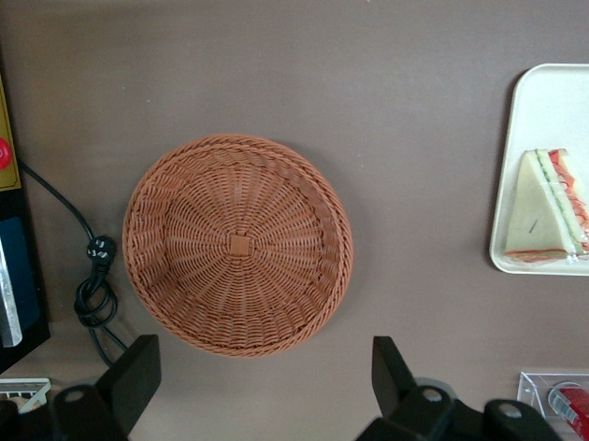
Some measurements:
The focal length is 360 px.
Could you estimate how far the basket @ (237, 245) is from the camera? Depth: 0.494 meters.
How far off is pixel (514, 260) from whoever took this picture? Estimated at 0.487 meters.
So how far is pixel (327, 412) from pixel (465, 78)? Approximately 0.517 meters.
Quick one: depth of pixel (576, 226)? 0.392 meters or so.
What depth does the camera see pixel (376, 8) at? Depth: 0.437 meters.
